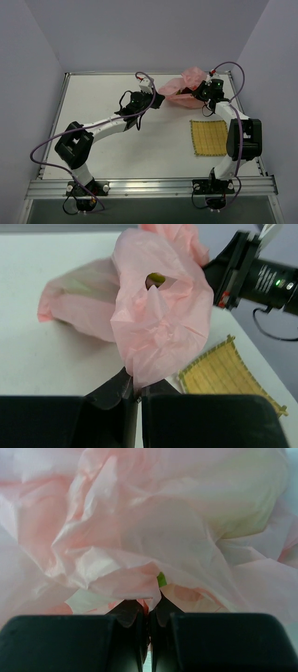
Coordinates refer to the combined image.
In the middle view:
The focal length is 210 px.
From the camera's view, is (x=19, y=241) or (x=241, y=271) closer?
(x=241, y=271)

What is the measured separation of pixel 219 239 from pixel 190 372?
42.7 cm

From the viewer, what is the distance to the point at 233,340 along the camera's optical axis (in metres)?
0.545

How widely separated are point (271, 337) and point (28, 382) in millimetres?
616

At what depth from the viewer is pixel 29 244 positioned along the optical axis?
40.9cm

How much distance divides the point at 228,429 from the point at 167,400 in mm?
10

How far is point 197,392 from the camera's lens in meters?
0.394

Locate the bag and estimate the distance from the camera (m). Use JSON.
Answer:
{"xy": [157, 314], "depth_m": 0.130}

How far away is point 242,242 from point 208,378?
270mm

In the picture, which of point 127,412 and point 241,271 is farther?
point 241,271

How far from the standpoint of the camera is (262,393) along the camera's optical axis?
0.477m

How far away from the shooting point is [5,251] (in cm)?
37.6

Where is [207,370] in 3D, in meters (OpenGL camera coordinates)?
(0.125, -0.075, -0.439)

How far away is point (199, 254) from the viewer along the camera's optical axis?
11.43 inches

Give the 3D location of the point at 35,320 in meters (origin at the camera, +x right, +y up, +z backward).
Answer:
(-0.186, 0.026, -0.335)

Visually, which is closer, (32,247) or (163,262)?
(163,262)

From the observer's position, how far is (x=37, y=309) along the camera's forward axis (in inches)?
13.61

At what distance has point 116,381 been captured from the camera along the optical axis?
98 millimetres
